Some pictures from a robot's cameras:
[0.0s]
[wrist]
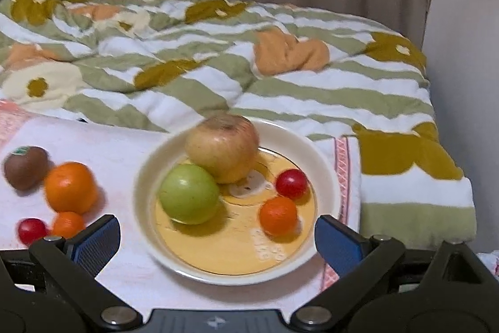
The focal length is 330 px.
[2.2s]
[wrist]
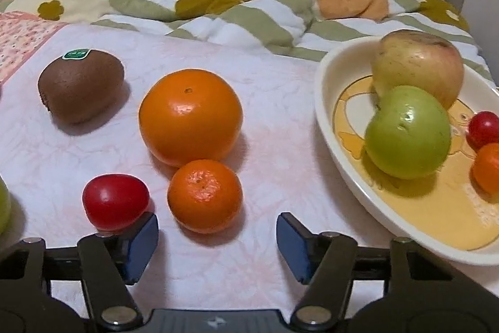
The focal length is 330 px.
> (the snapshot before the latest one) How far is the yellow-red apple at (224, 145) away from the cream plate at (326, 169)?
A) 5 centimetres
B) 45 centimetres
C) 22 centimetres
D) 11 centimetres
D
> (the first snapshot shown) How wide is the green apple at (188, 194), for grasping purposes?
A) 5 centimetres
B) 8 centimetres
A
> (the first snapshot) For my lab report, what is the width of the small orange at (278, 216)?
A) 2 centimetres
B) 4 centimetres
B
